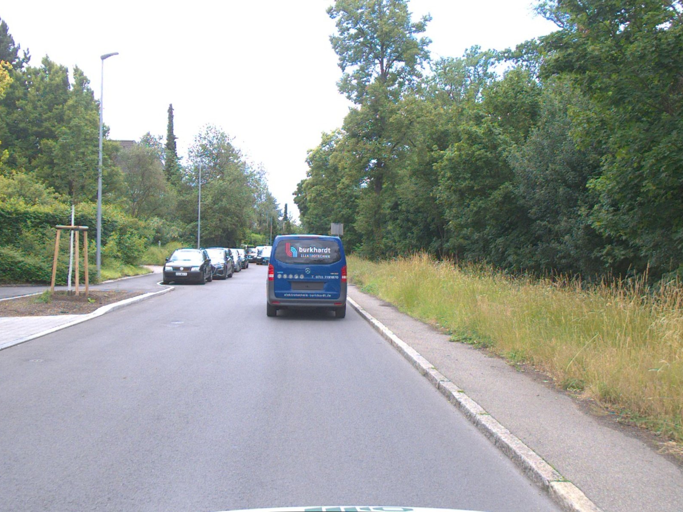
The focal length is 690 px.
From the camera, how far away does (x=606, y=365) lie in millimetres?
7311

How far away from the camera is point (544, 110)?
2590 centimetres

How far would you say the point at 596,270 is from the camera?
2471cm

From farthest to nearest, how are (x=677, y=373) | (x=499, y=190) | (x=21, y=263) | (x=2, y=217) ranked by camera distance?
(x=499, y=190) > (x=2, y=217) > (x=21, y=263) > (x=677, y=373)

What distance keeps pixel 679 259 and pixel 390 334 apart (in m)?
10.7

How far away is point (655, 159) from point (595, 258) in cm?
1077

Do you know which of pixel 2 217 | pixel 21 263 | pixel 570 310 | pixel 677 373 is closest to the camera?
pixel 677 373

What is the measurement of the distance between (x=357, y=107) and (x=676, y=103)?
34929 mm

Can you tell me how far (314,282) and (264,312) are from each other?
2950mm

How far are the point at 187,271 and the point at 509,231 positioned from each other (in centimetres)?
1747

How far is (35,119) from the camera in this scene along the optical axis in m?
41.8

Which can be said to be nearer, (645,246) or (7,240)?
(645,246)

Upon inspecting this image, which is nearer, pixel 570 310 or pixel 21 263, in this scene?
pixel 570 310

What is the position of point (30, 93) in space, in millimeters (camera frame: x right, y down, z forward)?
(-19735, -9861, 43214)

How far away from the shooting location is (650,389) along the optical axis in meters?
6.32

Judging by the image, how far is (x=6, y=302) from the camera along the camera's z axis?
16.1 m

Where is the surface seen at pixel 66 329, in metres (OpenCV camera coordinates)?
(-5.16, 1.31, 12.80)

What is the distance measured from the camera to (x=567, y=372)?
7875 mm

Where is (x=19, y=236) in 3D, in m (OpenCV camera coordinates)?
(-11.55, -0.68, 24.43)

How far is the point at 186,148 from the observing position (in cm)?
7060

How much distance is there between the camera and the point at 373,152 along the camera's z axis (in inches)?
1852

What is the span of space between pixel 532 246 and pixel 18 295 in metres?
20.7
